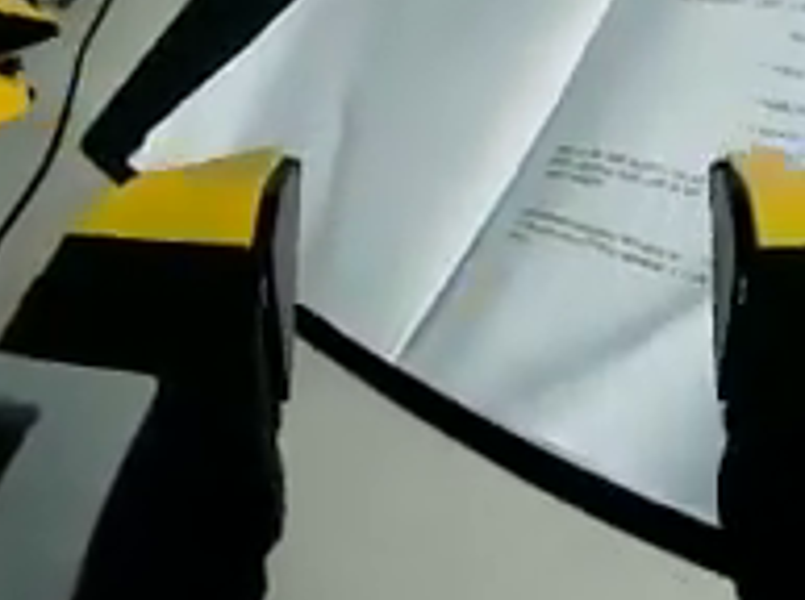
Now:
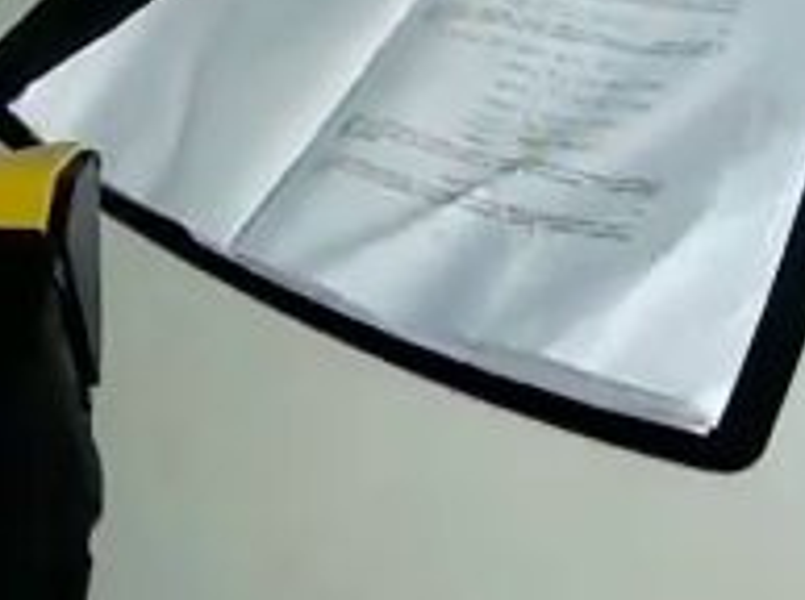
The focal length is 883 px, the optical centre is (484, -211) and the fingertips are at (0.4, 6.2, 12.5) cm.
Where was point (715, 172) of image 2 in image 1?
out of view
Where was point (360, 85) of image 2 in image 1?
[571, 96]
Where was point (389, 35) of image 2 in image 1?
[606, 12]
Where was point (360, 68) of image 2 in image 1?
[569, 70]
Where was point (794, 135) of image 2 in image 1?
out of view
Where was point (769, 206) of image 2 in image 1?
out of view
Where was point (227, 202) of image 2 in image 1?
[394, 294]
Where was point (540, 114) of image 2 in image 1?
out of view
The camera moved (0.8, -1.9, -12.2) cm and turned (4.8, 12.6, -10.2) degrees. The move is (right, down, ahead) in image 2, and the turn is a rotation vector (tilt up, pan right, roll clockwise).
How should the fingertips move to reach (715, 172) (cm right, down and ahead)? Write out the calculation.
In image 1: out of view, so can't triangulate
Estimated depth ≈ 24.9 cm
Right of the camera ≈ 7.2 cm
Down from the camera ≈ 11.9 cm
From the fingertips = (right, down, depth) - fingertips = (7.2, 11.9, 24.9) - (0.4, 6.2, 12.5) = (6.8, 5.7, 12.4) cm
Between the fingers? no
